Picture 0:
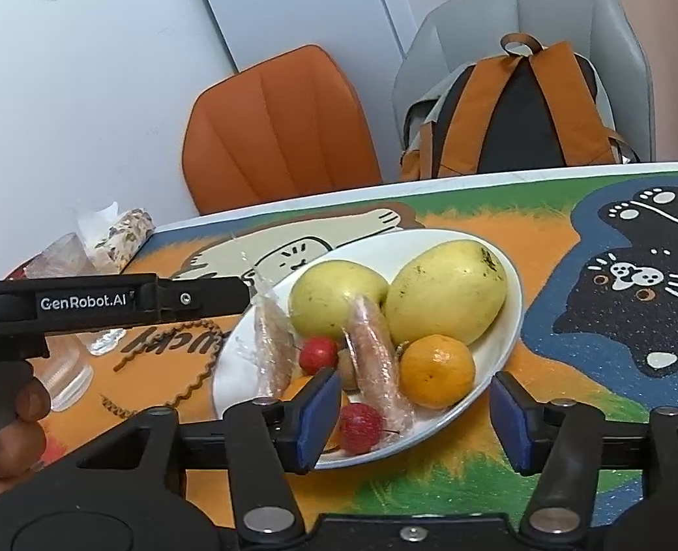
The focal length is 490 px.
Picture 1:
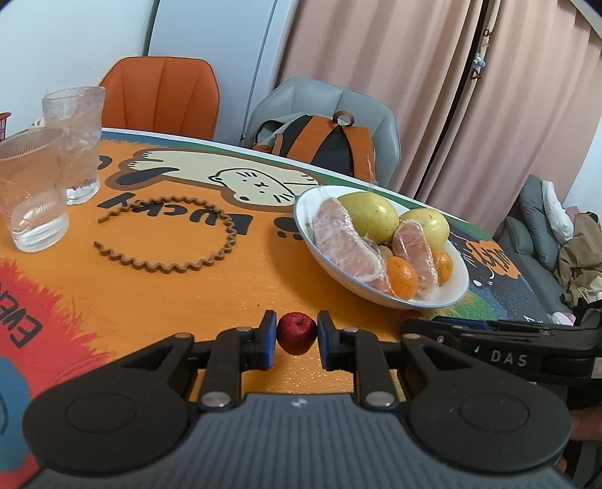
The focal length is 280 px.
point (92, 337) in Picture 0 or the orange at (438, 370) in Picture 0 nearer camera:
the orange at (438, 370) in Picture 0
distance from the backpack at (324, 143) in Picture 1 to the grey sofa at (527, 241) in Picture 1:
178.1 cm
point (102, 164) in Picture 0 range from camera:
99.1 cm
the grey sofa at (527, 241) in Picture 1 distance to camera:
151.5 cm
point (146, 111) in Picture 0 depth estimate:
107.6 cm
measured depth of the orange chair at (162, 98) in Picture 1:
82.2 cm
